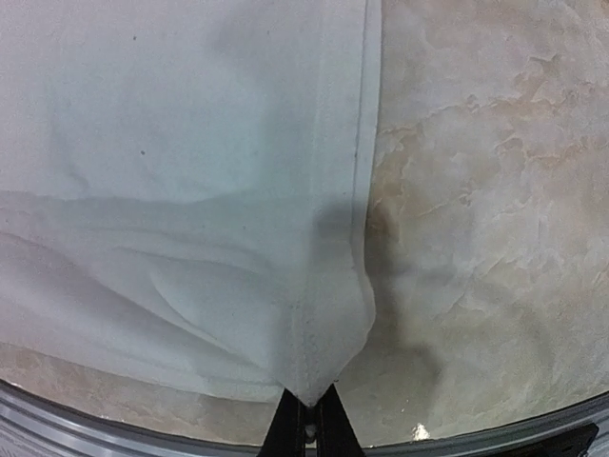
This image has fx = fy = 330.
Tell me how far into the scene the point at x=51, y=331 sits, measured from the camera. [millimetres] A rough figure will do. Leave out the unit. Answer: 164
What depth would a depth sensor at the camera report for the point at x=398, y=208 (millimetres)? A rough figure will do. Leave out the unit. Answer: 155
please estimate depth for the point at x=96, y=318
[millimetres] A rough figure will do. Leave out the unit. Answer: 161
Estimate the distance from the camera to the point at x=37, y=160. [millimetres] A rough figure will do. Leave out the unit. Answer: 147
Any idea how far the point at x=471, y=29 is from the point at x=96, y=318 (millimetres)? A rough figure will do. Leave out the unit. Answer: 272
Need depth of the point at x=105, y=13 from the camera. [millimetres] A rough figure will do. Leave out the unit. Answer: 135
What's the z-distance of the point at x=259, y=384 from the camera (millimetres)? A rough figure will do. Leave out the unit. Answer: 170
